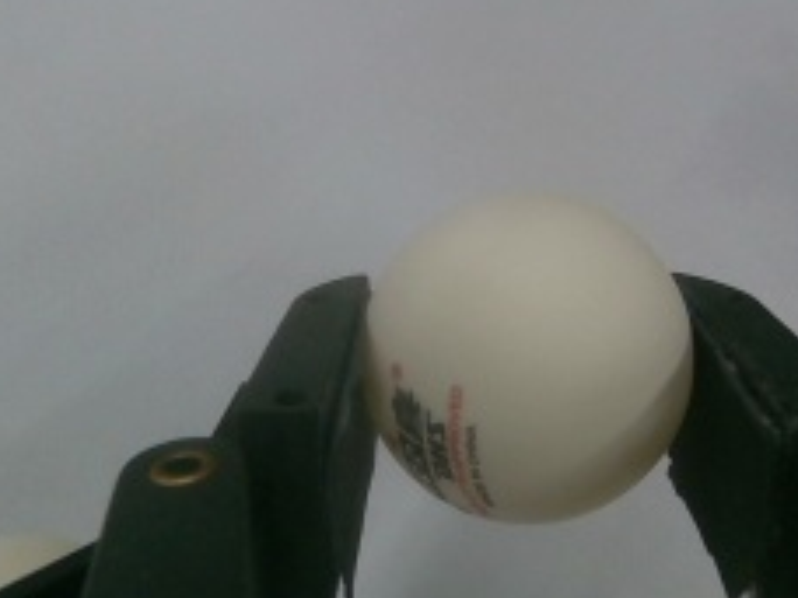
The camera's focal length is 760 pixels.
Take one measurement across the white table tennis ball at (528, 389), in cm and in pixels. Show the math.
Real size ≈ 3.1 cm
Edge pixels: (528, 197), (528, 519)
Apparent size = 519 - 197 = 322 px
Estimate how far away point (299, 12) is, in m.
0.27
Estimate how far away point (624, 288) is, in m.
0.07
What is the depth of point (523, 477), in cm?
6.8
